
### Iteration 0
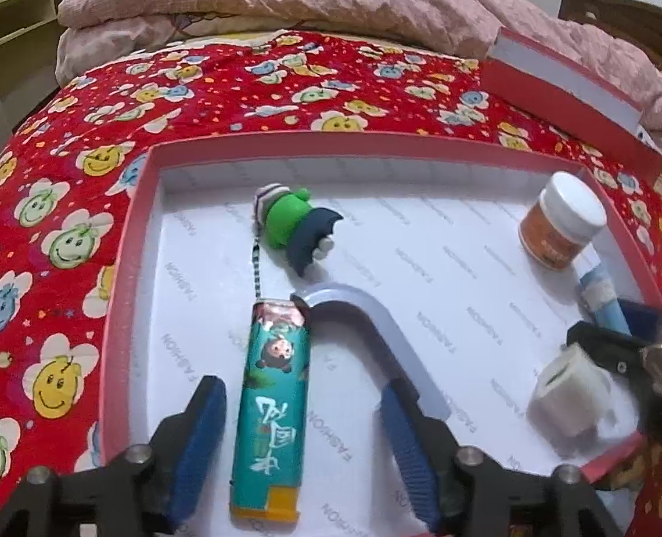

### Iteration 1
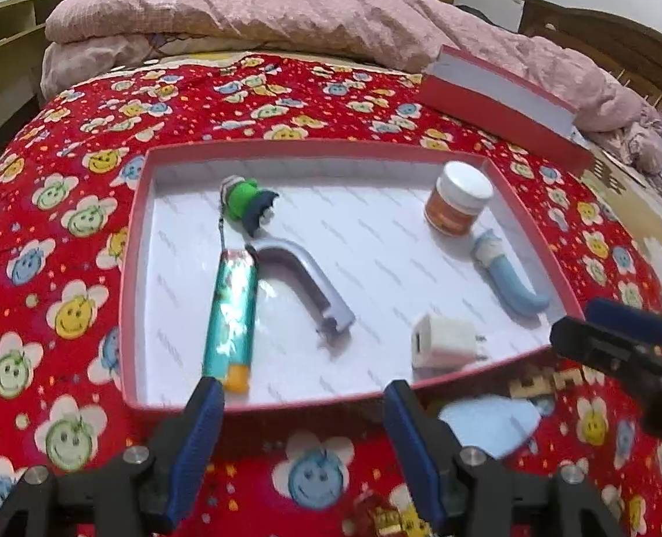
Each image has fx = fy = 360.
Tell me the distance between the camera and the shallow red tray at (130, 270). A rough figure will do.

The camera is 16 centimeters from the shallow red tray at (130, 270).

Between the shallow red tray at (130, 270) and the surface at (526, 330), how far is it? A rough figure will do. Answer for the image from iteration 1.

My estimate is 25 centimeters.

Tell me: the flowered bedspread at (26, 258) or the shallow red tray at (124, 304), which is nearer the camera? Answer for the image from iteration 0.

The shallow red tray is the nearer one.

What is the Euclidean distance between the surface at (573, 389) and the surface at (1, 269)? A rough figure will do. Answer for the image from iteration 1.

42 centimeters or so.

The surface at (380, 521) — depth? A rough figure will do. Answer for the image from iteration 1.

The surface at (380, 521) sits about 13 centimeters away.

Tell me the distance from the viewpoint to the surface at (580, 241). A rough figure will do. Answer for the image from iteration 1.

The surface at (580, 241) sits about 32 centimeters away.

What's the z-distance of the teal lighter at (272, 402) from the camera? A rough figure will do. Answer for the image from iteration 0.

11 centimeters or so.

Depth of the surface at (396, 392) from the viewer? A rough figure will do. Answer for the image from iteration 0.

Around 11 centimeters.

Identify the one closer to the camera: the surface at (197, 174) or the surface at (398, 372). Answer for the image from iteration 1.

It looks like the surface at (398, 372) is nearer.

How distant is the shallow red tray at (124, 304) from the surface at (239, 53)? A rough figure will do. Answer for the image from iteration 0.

Best guess: 36 centimeters.

